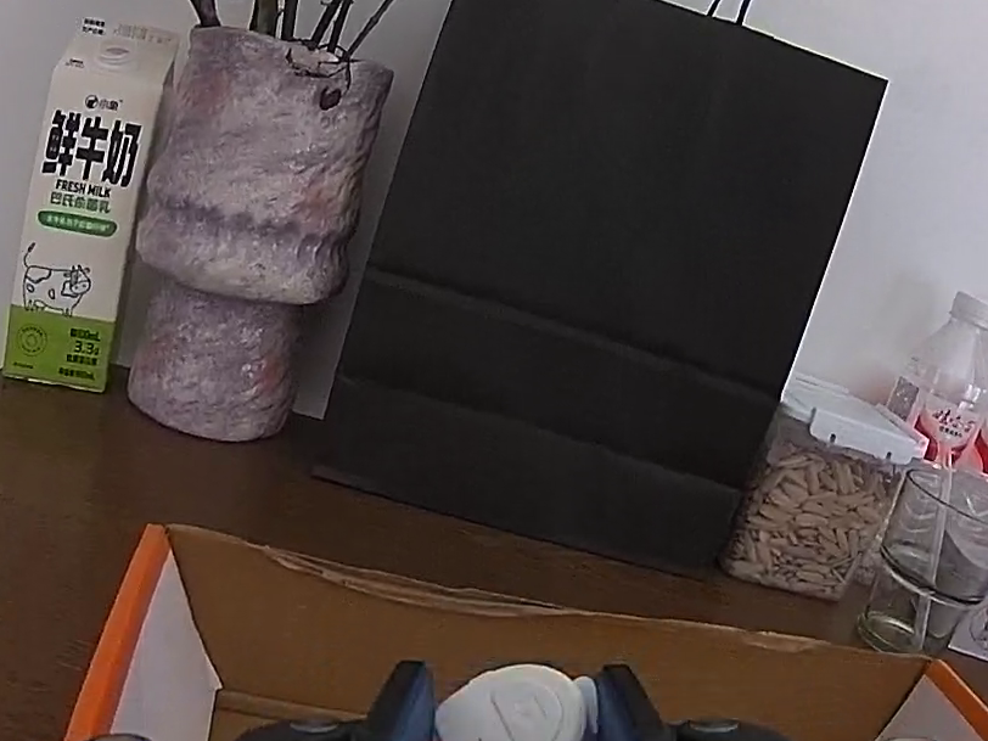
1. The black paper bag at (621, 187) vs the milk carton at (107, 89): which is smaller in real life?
milk carton
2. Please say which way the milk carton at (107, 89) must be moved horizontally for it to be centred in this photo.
right
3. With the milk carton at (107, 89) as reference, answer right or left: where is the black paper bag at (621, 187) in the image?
right
